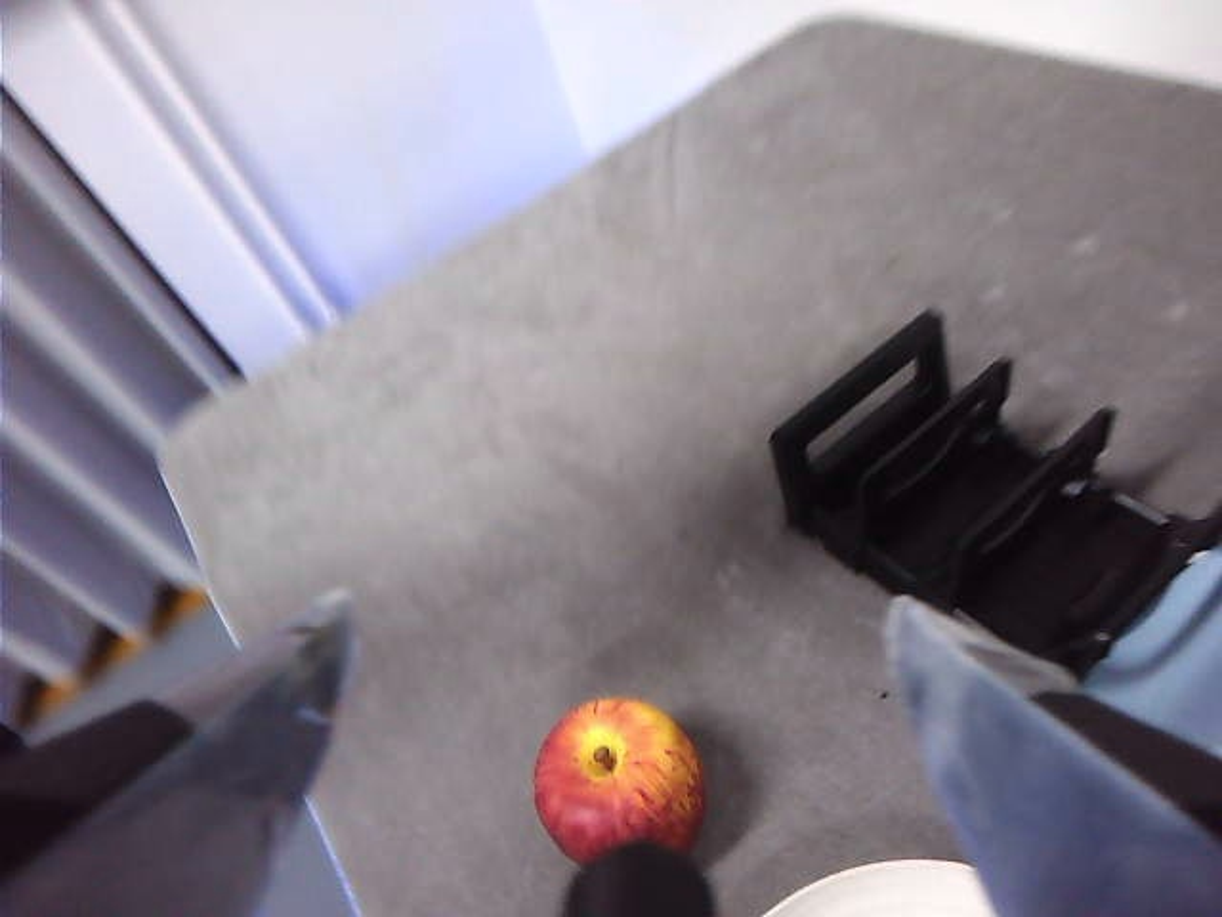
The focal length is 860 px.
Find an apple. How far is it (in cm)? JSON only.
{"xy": [617, 776], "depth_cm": 35.4}
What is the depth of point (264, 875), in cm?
10.6
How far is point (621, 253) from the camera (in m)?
0.705
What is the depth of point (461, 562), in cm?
53.6
